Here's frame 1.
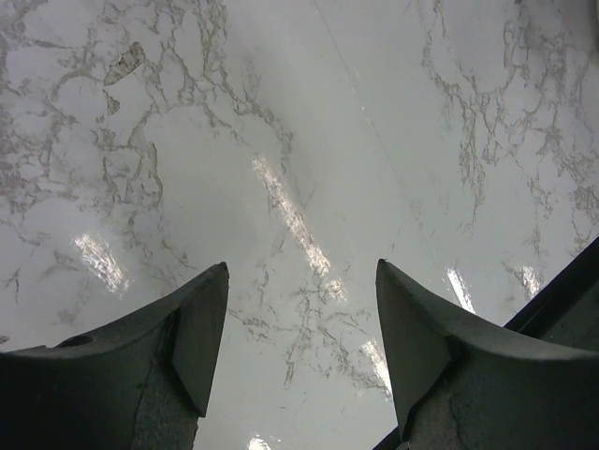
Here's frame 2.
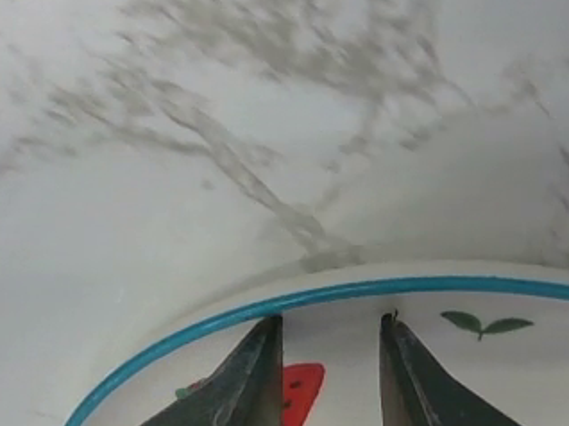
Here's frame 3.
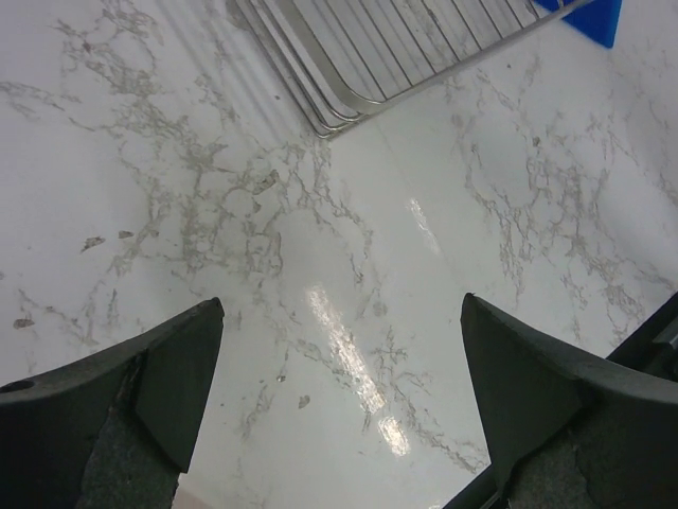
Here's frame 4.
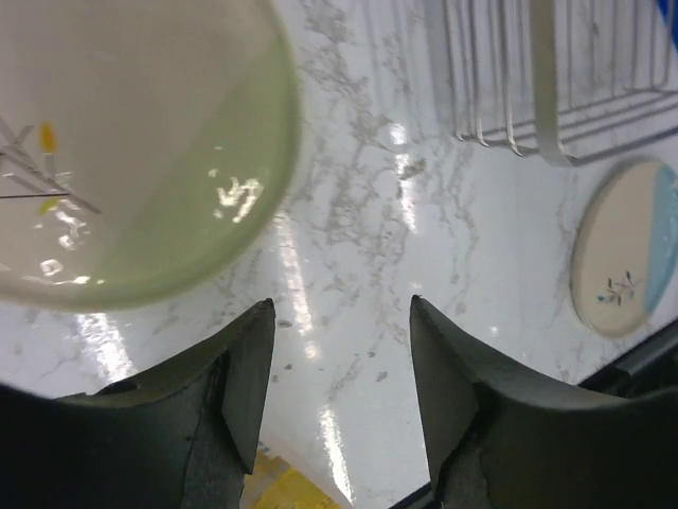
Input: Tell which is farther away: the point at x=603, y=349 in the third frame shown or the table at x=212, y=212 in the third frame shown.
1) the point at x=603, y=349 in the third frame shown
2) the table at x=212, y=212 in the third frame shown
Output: 1
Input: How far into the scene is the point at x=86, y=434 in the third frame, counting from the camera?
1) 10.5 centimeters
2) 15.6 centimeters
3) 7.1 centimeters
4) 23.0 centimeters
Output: 3
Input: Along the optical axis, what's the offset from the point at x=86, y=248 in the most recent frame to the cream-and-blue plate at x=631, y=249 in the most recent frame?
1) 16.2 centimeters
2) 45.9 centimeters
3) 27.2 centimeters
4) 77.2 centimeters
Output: 3
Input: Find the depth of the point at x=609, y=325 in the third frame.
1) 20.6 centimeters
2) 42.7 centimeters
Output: 2
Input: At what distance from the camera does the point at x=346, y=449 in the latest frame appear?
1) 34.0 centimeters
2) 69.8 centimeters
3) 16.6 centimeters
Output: 1
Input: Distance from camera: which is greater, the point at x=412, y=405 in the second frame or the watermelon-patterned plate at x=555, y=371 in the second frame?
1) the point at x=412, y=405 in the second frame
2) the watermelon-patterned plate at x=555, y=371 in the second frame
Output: 2
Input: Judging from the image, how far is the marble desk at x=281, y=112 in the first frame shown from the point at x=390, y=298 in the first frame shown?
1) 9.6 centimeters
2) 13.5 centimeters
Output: 2
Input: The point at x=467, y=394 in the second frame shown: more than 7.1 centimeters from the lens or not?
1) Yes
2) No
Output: 1
